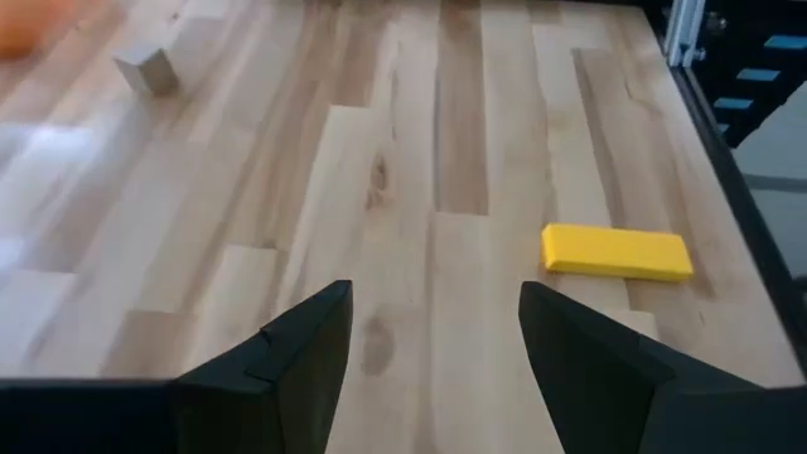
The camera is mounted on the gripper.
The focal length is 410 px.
To center on the yellow bar located at [617, 252], the arm must translate right.
To center on the plain wood cube located at [149, 69], the arm must translate left.
Counting only the direction the gripper points, the yellow bar located at [617, 252] is ahead of the jaw tips by 14.6 centimetres.
